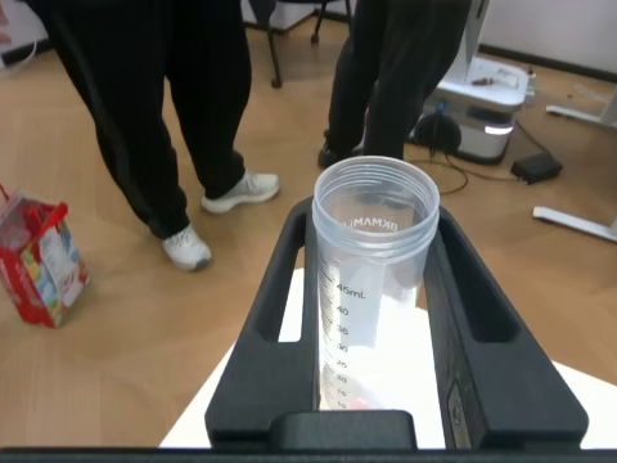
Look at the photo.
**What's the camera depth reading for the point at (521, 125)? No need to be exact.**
It's about 2.0 m away.

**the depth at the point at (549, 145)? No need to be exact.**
Maybe 1.9 m.

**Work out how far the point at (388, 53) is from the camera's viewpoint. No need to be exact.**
Close to 1.1 m.

